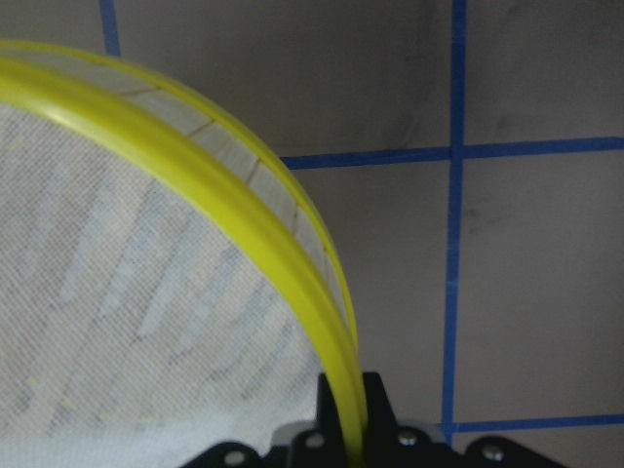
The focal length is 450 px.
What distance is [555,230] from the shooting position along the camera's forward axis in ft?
1.14

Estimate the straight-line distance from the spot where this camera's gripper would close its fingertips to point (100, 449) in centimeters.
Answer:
9.3

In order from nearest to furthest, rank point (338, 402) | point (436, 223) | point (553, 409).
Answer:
point (338, 402) < point (436, 223) < point (553, 409)

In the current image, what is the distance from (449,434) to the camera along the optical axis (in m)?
0.40

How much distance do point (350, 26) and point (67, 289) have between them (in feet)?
0.82

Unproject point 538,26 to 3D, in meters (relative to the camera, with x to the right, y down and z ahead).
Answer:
(0.152, -0.140, 0.308)

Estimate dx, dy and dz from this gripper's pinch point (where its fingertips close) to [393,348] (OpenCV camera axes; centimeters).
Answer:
(5.2, 3.8, 21.5)

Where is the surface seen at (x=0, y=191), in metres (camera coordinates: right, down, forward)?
(-0.094, -0.012, 0.133)

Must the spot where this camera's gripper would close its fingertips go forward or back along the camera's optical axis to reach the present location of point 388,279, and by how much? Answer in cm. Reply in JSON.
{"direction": "forward", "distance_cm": 19.9}

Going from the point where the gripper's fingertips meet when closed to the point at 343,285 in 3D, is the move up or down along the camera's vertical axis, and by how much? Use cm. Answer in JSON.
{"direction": "up", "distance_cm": 4.0}

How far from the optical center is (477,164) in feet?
1.09

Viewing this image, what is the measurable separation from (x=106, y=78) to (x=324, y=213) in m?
0.25

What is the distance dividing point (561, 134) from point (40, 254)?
33.2cm

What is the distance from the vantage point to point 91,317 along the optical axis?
0.15 m

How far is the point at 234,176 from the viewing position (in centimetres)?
9.9

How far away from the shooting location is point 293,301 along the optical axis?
0.342 ft

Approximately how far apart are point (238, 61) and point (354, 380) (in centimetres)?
26.5

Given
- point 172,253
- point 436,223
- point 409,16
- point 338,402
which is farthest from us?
point 436,223

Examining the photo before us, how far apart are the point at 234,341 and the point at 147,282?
0.04 m

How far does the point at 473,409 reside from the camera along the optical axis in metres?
0.39

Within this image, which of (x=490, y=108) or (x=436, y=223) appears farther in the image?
(x=436, y=223)

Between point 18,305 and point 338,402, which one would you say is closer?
point 338,402

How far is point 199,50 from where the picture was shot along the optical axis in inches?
12.43

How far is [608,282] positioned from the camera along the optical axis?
357mm

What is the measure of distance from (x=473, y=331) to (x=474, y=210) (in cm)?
10.3

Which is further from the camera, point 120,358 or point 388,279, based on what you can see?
point 388,279

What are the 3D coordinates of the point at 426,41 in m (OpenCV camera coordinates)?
(0.075, -0.131, 0.312)
